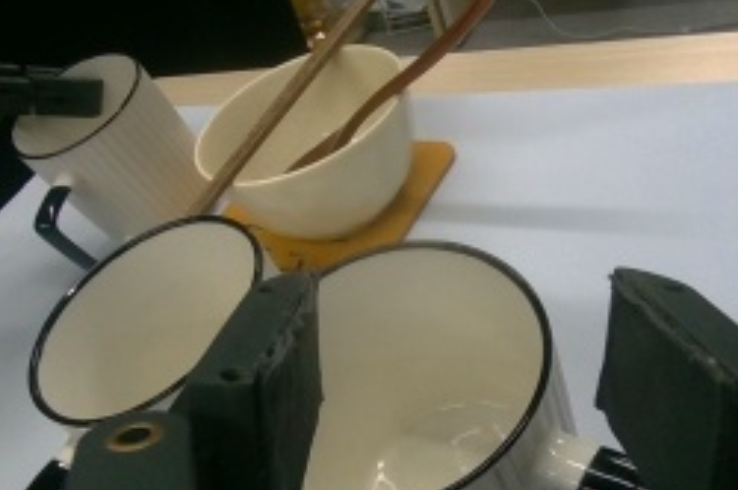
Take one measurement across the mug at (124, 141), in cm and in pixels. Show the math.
Real size ≈ 8.1 cm
Edge pixels: (50, 183), (177, 113)
Size in pixels = √((177 - 50)² + (183 - 113)²) = 145 px
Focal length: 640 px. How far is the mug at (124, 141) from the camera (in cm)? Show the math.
Distance = focal length × real size / size in pixels = 640 × 8.1 / 145 = 35.8 cm
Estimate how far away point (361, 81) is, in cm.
37.4
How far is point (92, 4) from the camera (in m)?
1.20
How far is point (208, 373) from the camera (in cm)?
7.3
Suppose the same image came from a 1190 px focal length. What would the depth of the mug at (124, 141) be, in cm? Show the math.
Distance = focal length × real size / size in pixels = 1190 × 8.1 / 145 = 66.5 cm
